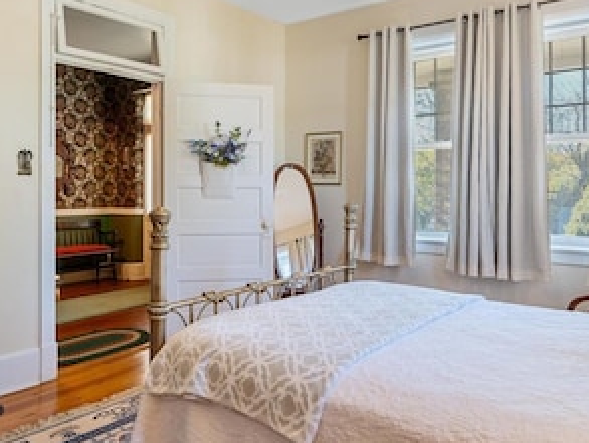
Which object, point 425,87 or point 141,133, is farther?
point 141,133

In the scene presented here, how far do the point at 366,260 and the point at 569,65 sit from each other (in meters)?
2.12

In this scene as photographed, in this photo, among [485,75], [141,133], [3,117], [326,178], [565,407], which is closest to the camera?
[565,407]

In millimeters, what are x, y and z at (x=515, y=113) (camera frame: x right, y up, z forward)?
(1546, 772, 3688)

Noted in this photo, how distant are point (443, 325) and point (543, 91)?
2.40 m

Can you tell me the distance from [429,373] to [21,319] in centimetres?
261

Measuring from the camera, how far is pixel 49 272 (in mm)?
3266

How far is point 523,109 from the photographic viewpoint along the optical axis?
3714mm

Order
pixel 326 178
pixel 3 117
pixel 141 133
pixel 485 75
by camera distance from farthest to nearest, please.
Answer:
pixel 141 133
pixel 326 178
pixel 485 75
pixel 3 117

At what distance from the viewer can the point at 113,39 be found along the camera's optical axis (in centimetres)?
364

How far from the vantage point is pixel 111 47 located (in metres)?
3.62

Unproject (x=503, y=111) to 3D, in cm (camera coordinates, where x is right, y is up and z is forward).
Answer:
(148, 79, 372)

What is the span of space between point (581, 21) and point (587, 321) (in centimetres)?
245

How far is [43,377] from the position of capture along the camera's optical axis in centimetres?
325

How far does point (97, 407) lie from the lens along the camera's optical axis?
2.90 m

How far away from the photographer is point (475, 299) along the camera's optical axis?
97.5 inches

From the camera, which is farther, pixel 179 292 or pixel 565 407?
pixel 179 292

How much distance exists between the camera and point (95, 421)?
2711 millimetres

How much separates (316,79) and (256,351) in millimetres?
3661

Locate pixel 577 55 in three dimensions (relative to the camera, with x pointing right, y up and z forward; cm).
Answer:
(200, 119, 370)

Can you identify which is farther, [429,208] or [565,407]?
[429,208]

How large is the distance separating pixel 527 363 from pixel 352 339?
0.52m

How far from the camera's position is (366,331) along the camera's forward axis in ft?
6.03
